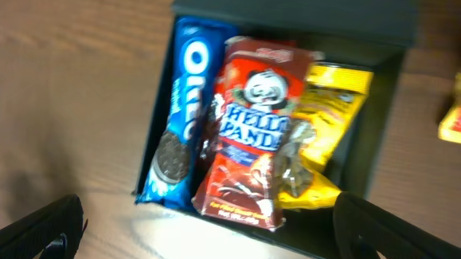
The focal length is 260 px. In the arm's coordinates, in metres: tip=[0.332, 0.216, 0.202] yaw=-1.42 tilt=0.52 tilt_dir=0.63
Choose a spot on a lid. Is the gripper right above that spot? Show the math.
Lid: pixel (357, 7)
Spot straight below the gripper: (241, 165)
Error right in the image ≈ 0.091 m
Error up in the image ≈ 0.127 m
Image right, in the arm's axes = (cos(yaw), sin(yaw)) = (cos(-1.42), sin(-1.42)) = (0.150, -0.989)
Image up, in the arm's axes = (-sin(yaw), cos(yaw)) = (0.989, 0.150)
Move = error right × image right + error up × image up = 0.091 × (0.150, -0.989) + 0.127 × (0.989, 0.150) = (0.139, -0.071) m
New position = tip + move = (0.332, 0.216) + (0.139, -0.071) = (0.471, 0.145) m
Distance to move = √(0.139² + (-0.071)²) = 0.156 m
Lined up (within 0.02 m)? 0.156 ≥ 0.02, so no
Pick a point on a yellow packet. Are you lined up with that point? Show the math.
Yellow packet: pixel (332, 99)
Spot straight below the gripper: (241, 165)
Error right in the image ≈ 0.082 m
Error up in the image ≈ 0.058 m
Image right, in the arm's axes = (cos(yaw), sin(yaw)) = (cos(-1.42), sin(-1.42)) = (0.150, -0.989)
Image up, in the arm's axes = (-sin(yaw), cos(yaw)) = (0.989, 0.150)
Move = error right × image right + error up × image up = 0.082 × (0.150, -0.989) + 0.058 × (0.989, 0.150) = (0.070, -0.072) m
New position = tip + move = (0.332, 0.216) + (0.070, -0.072) = (0.402, 0.144) m
Distance to move = √(0.070² + (-0.072)²) = 0.100 m
Lined up (within 0.02 m)? 0.100 ≥ 0.02, so no
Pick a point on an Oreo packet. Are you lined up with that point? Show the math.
Oreo packet: pixel (201, 34)
Spot straight below the gripper: (241, 165)
Error right in the image ≈ -0.036 m
Error up in the image ≈ 0.113 m
Image right, in the arm's axes = (cos(yaw), sin(yaw)) = (cos(-1.42), sin(-1.42)) = (0.150, -0.989)
Image up, in the arm's axes = (-sin(yaw), cos(yaw)) = (0.989, 0.150)
Move = error right × image right + error up × image up = -0.036 × (0.150, -0.989) + 0.113 × (0.989, 0.150) = (0.106, 0.053) m
New position = tip + move = (0.332, 0.216) + (0.106, 0.053) = (0.438, 0.269) m
Distance to move = √(0.106² + 0.053²) = 0.119 m
Lined up (within 0.02 m)? 0.119 ≥ 0.02, so no
